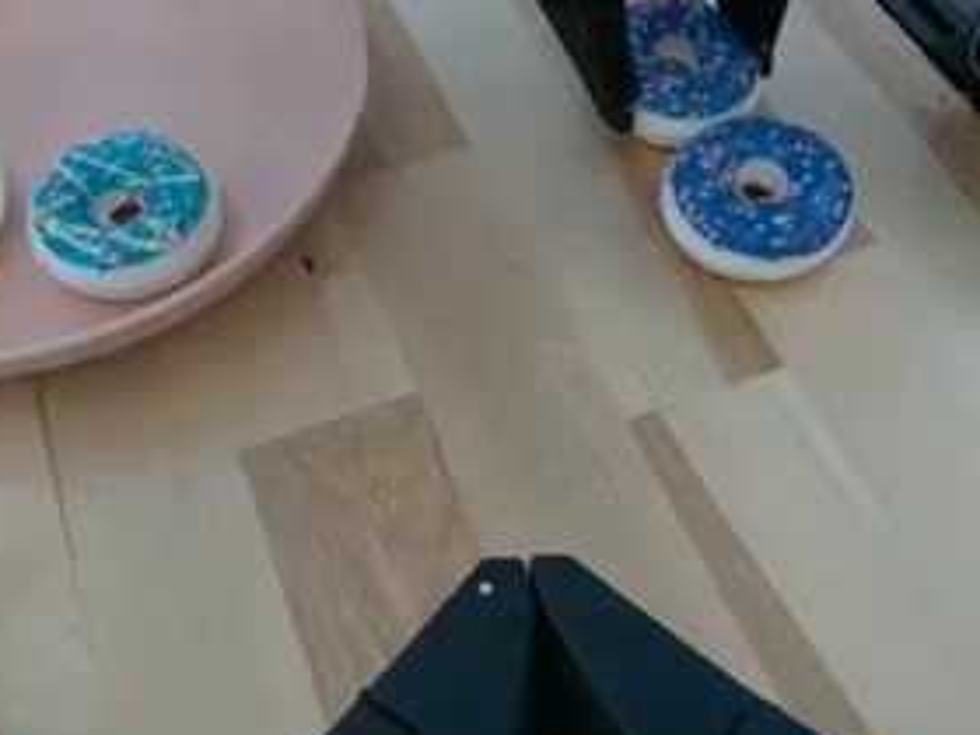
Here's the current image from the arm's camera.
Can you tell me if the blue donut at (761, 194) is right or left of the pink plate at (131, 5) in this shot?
Right.

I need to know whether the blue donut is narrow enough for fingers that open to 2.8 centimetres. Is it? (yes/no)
No.

